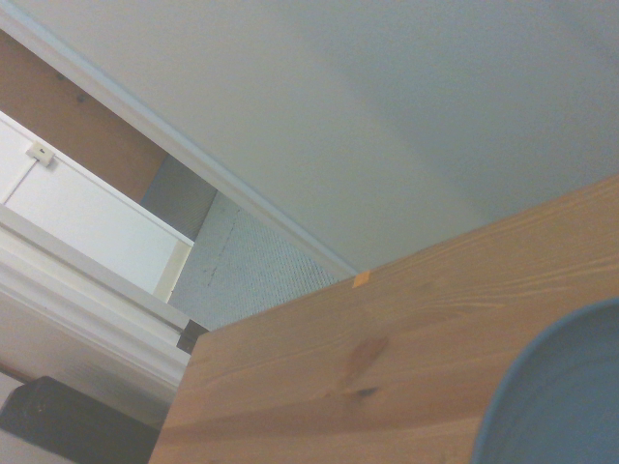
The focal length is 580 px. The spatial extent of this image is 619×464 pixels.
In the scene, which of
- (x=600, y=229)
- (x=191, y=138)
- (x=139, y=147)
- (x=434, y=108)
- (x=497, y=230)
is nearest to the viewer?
(x=600, y=229)

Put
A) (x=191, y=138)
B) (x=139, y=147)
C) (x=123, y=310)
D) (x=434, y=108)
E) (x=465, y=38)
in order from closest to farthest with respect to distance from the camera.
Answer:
(x=465, y=38)
(x=434, y=108)
(x=191, y=138)
(x=123, y=310)
(x=139, y=147)

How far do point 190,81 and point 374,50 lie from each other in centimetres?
27.0

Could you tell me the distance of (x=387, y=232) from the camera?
1004mm

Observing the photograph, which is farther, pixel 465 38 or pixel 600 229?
pixel 465 38

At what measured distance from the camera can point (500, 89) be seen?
73.2 cm

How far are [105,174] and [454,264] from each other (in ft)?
13.246

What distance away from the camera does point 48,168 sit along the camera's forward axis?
301.1cm

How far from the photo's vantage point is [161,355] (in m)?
1.768

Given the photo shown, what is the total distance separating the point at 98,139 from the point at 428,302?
13.760 ft

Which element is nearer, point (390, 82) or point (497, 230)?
point (497, 230)

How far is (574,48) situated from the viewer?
66.8 cm

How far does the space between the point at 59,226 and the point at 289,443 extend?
268.2cm

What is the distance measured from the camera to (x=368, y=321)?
0.536 m

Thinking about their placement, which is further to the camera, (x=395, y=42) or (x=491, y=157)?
(x=491, y=157)

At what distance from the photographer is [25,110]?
3.963 m

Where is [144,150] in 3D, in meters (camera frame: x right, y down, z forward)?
(-1.258, -0.689, 4.555)

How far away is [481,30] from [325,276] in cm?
145.9

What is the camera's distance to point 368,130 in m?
0.832

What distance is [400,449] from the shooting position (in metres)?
0.424

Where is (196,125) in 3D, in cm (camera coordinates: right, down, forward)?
(-16.8, -17.4, 89.6)

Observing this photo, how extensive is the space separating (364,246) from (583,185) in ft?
1.224

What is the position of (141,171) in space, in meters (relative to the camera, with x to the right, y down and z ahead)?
(-1.250, -0.511, 4.446)
